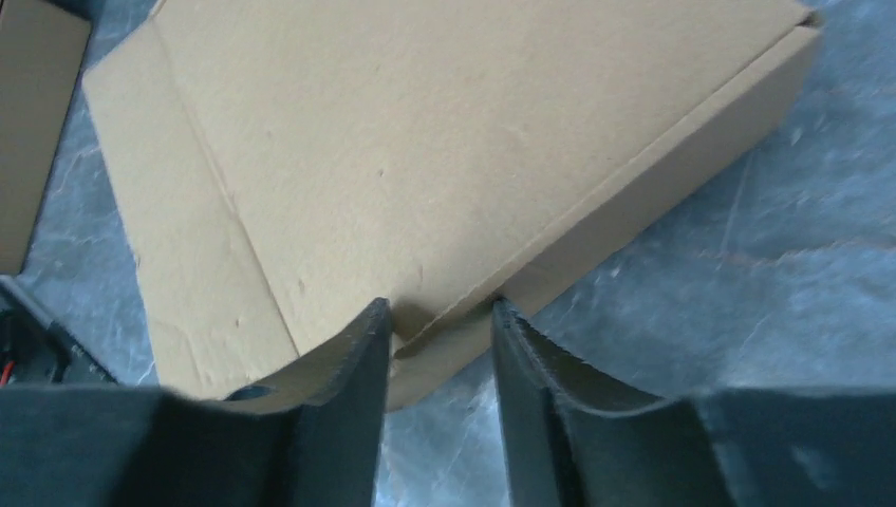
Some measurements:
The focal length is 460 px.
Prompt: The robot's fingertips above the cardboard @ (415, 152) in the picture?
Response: no

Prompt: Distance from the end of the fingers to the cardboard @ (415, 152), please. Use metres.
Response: 0.053 metres

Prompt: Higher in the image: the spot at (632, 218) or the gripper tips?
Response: the spot at (632, 218)

